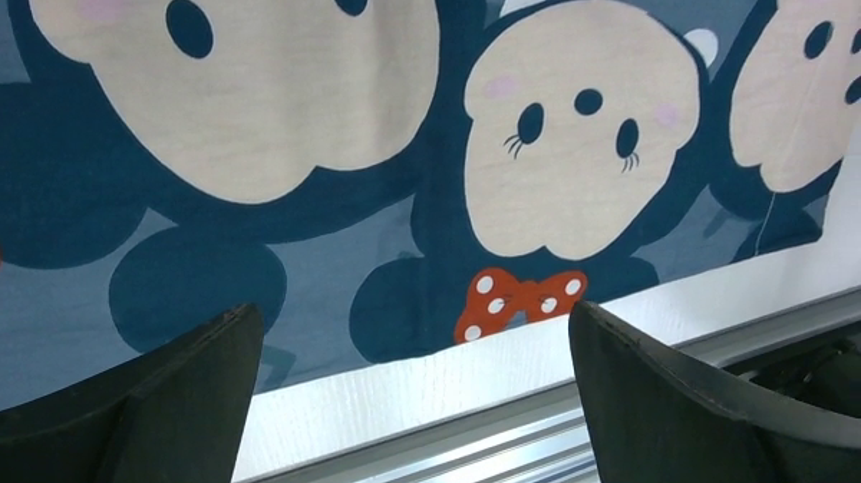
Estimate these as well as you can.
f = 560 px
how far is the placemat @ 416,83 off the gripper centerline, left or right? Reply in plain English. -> The side-to-side move that centers the gripper on the placemat @ 416,83 is 0.1 cm to the right.
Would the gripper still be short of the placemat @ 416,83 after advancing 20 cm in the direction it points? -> No.
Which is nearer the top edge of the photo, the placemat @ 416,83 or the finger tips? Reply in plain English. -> The placemat @ 416,83 is nearer the top of the photo than the finger tips.
